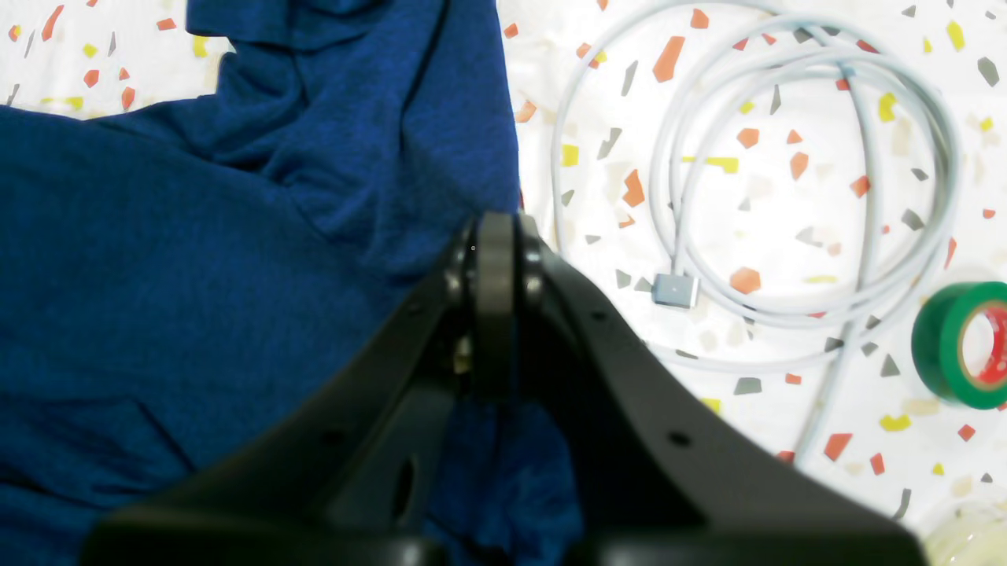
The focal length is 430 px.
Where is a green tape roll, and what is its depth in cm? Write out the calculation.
Location: (963, 301)
Edge pixels: (959, 284), (959, 402)
Apparent size = 402 - 284 = 118 px
Actual size: about 4.9 cm
Depth = focal length * actual size / apparent size = 430 * 4.9 / 118 = 17.9 cm
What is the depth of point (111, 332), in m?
0.20
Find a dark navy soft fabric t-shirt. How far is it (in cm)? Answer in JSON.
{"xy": [229, 221], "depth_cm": 19.8}
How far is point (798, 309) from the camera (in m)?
0.18
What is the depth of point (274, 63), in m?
0.19
